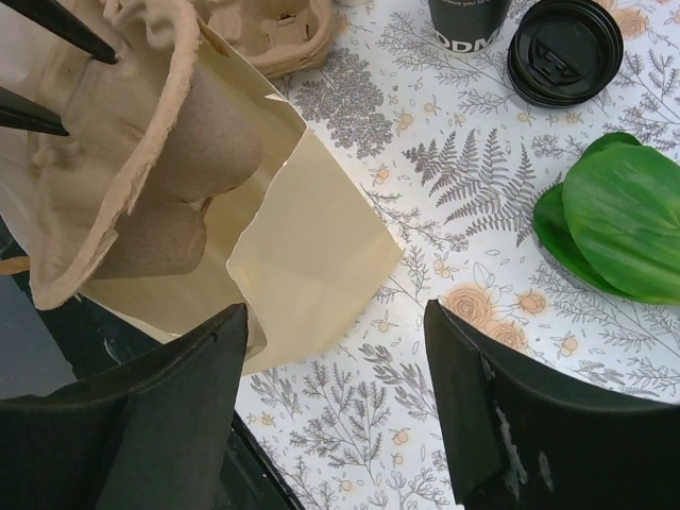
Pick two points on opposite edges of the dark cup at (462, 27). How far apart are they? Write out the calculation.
Physical size ≈ 5.9 cm
Edge pixels: (434, 27), (500, 27)
Size in the image = 500 − 434 = 66 px
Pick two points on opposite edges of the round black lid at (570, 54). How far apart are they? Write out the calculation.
Physical size ≈ 9.4 cm
Edge pixels: (508, 54), (623, 54)
Size in the image = 623 − 508 = 115 px
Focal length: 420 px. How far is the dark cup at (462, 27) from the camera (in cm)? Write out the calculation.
Depth = focal length × physical size ÷ size in the image = 420 × 5.9 ÷ 66 = 37.5 cm
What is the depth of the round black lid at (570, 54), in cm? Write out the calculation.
Depth = focal length × physical size ÷ size in the image = 420 × 9.4 ÷ 115 = 34.3 cm
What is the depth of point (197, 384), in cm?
9.6
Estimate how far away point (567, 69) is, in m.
0.361
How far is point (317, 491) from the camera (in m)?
0.386
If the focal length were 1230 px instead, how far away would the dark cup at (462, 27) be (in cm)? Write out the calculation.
Depth = focal length × physical size ÷ size in the image = 1230 × 5.9 ÷ 66 = 110.0 cm
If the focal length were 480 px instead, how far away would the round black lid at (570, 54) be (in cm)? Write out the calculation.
Depth = focal length × physical size ÷ size in the image = 480 × 9.4 ÷ 115 = 39.2 cm
